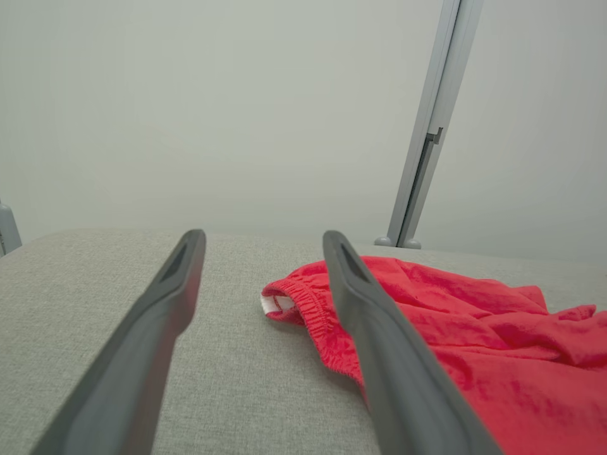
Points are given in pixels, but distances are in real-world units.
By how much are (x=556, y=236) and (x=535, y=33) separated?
1.521 ft

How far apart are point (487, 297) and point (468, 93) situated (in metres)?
0.497

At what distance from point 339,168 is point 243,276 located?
0.424m

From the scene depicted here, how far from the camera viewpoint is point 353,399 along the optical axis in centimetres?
23.0

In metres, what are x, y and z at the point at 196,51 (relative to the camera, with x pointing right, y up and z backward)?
(-0.212, 0.350, -0.588)

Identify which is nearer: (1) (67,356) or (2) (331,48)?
(1) (67,356)

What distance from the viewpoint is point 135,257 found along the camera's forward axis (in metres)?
0.372

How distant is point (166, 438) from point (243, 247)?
0.256m

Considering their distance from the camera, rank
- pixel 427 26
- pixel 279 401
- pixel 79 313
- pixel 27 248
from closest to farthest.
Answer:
pixel 279 401
pixel 79 313
pixel 27 248
pixel 427 26

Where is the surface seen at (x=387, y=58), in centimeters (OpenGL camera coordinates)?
(16.2, 32.6, -60.6)

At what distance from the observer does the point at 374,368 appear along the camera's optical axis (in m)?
0.068

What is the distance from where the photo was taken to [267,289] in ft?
0.904

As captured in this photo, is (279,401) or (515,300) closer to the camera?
(279,401)

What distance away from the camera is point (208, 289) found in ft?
1.059

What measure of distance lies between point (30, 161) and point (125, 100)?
0.311 meters

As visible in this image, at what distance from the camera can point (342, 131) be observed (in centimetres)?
66.6

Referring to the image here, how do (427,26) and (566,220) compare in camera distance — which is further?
(566,220)

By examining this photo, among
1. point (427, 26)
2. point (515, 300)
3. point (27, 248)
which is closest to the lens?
point (515, 300)

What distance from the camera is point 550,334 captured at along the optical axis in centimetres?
25.8

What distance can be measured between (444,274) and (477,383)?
4.12 inches

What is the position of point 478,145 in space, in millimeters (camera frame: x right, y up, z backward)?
(370, 175, -687)

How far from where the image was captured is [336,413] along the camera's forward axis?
219mm

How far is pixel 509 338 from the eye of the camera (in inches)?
10.61
